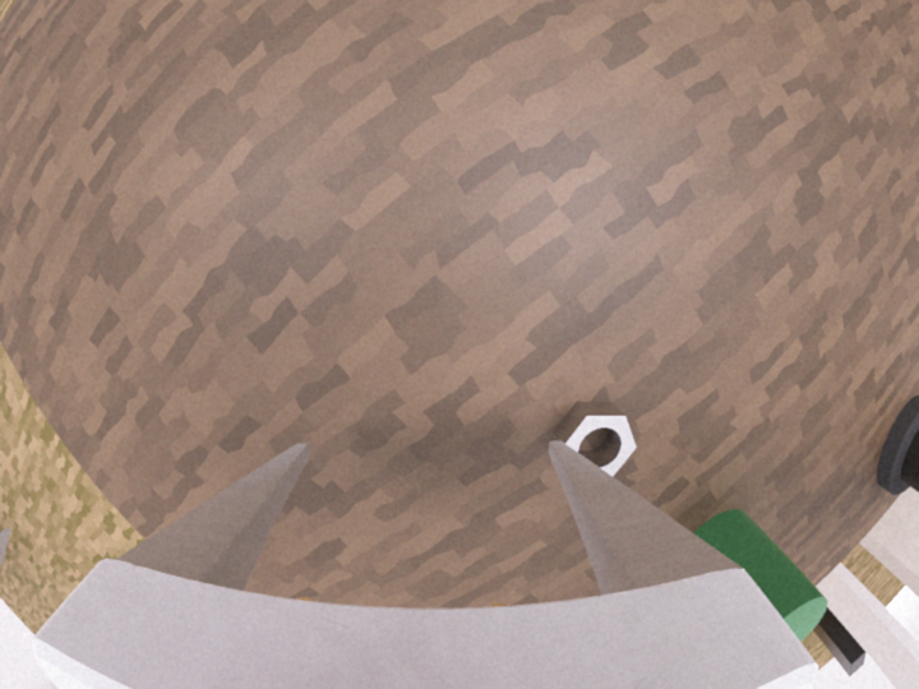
Along the line the hand is pointing, how far ahead of the fingertips does the nut at (590, 420) lie?
a. 164mm
b. 17mm
c. 36mm
d. 77mm
b
For alignment with the nut at (590, 420), would you move the gripper left or right?
a. left
b. right
b
How big is the gap between the gripper tips and the cylinder at (766, 568)?
a. 109mm
b. 340mm
c. 193mm
d. 62mm
c
